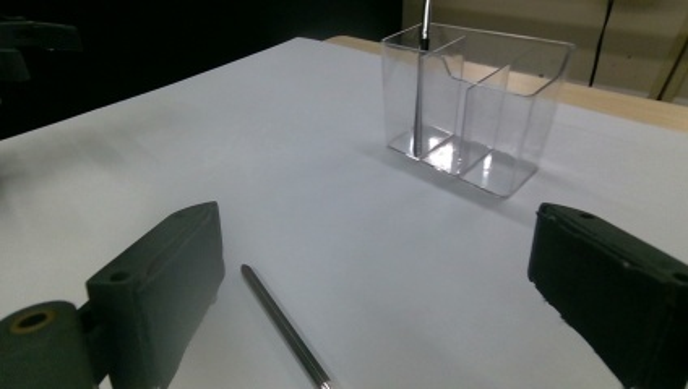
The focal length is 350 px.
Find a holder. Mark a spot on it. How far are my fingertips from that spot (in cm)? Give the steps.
Where the fingertips would meet: pixel (371, 214), depth ≈ 11.2 cm
Holder: pixel (471, 89), depth ≈ 24.1 cm
Ahead = object depth − fingertip depth = 24.1 − 11.2 = 12.9 cm
Right of the fingertips ≈ 7.9 cm
Down from the fingertips ≈ -7.8 cm
Total distance = √(ahead² + right² + down²) = √(12.9² + 7.9² + (-7.8)²) = 17.0 cm
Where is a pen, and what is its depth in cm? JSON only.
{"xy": [304, 355], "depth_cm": 19.0}
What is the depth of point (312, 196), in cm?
29.9
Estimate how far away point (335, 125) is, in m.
0.388
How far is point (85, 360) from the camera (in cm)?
5.4
